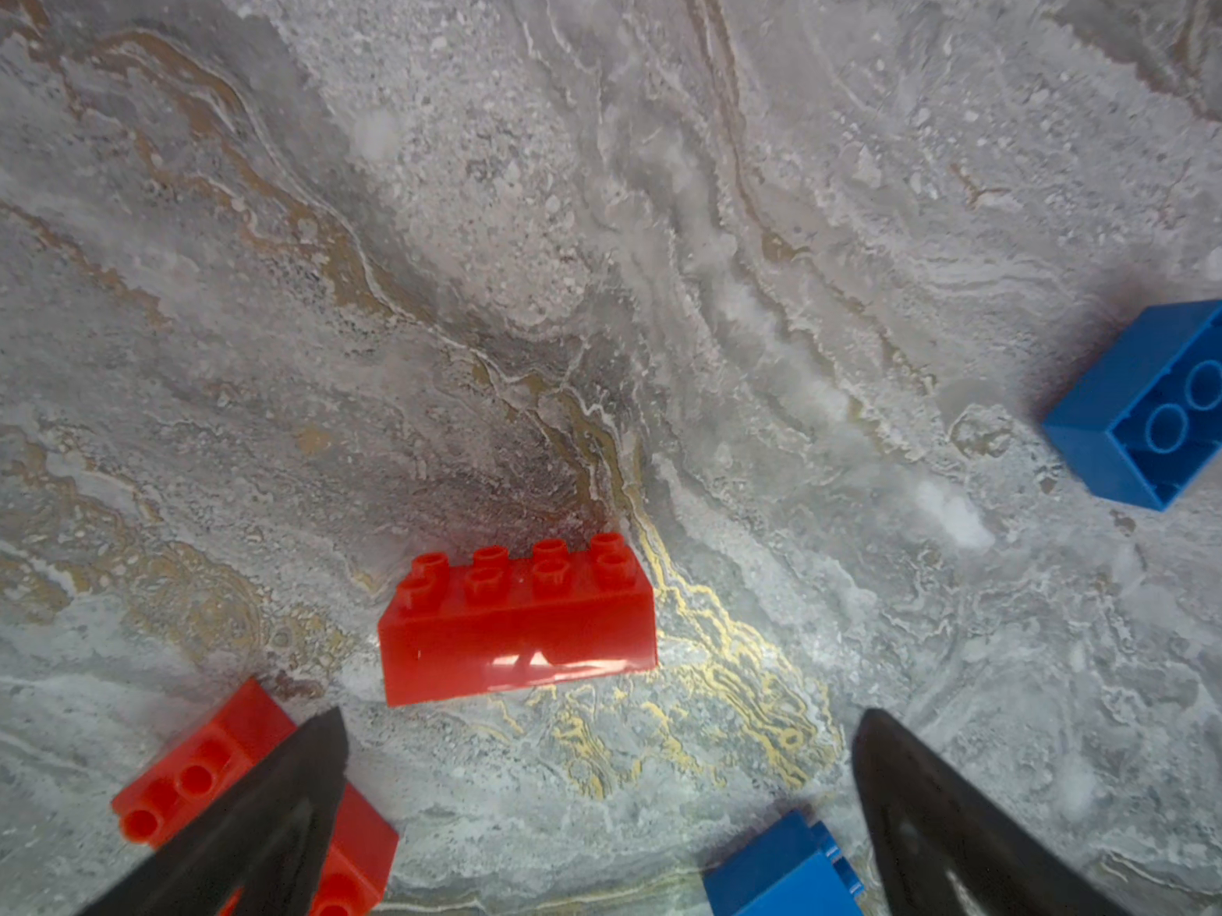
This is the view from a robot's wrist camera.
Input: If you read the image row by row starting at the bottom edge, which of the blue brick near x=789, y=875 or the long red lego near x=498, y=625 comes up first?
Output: the blue brick
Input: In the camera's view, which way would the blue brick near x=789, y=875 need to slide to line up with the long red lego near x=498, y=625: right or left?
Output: left
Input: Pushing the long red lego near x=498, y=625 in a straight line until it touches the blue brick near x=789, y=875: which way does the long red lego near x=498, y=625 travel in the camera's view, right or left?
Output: right
